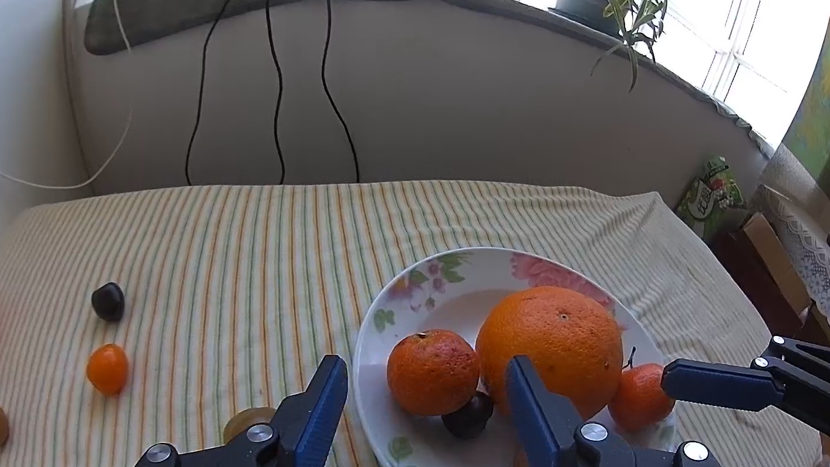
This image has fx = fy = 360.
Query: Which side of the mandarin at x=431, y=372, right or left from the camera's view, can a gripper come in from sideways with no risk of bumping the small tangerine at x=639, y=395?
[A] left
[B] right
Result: A
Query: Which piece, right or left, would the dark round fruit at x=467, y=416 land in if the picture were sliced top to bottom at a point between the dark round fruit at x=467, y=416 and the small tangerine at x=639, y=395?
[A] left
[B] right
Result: A
